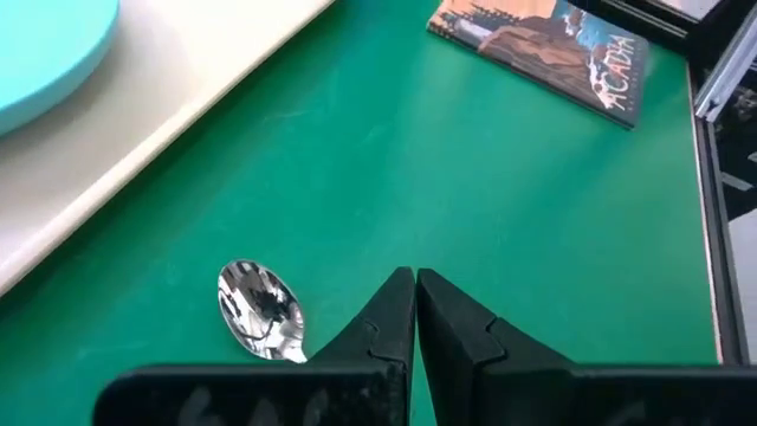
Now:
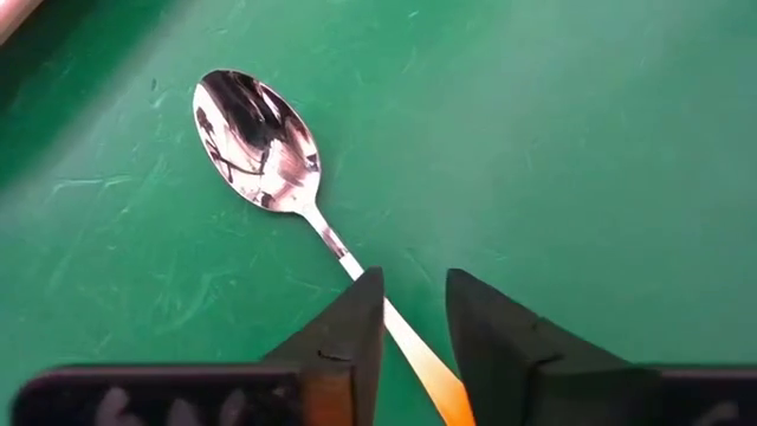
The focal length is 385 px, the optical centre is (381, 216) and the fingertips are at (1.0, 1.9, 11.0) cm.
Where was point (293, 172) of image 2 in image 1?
[291, 329]
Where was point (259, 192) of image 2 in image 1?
[265, 348]
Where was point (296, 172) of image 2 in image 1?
[292, 329]
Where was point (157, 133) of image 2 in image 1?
[173, 303]
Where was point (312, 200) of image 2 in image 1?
[300, 347]
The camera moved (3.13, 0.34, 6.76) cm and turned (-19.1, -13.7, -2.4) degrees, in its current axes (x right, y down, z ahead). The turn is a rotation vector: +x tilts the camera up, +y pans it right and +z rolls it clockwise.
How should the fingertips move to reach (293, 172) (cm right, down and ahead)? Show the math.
In image 1: (291, 329)
Lens distortion: small
Without the rotation = (291, 329) rotated by (19.1, 13.7, 2.4) degrees = (385, 194)
Disparity in x = 385 - 293 = 92 px
Pixels from centre = 385 - 381 = 4 px
Depth = (focal length * move right - pixels from centre * move ahead) / disparity = (385 * 3.13 - 4 * 6.76) / 92 = (1205.05 - 27.04) / 92 = 1178.01 / 92 = 12.8 cm
Right of the camera = (x - centre x) * depth / focal length = (293 - 381) * 12.8 / 385 = -2.9 cm
Down from the camera = (y - centre y) * depth / focal length = (172 - 216) * 12.8 / 385 = -1.5 cm
Offset = (right, down, depth) - fingertips = (-2.9, -1.5, 12.8) - (1.0, 1.9, 11.0) = (-3.9, -3.4, 1.8) cm
Between the fingers? no
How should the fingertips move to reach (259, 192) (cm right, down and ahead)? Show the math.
In image 1: (265, 348)
Lens distortion: small
Without the rotation = (265, 348) rotated by (19.1, 13.7, 2.4) degrees = (362, 209)
Disparity in x = 362 - 259 = 103 px
Pixels from centre = 362 - 381 = -19 px
Depth = (focal length * move right - pixels from centre * move ahead) / disparity = (385 * 3.13 - (-19) * 6.76) / 103 = (1205.05 - (-128.44)) / 103 = 1333.49 / 103 = 12.9 cm
Right of the camera = (x - centre x) * depth / focal length = (259 - 381) * 12.9 / 385 = -4.1 cm
Down from the camera = (y - centre y) * depth / focal length = (192 - 216) * 12.9 / 385 = -0.8 cm
Offset = (right, down, depth) - fingertips = (-4.1, -0.8, 12.9) - (1.0, 1.9, 11.0) = (-5.1, -2.7, 1.9) cm
Between the fingers? no
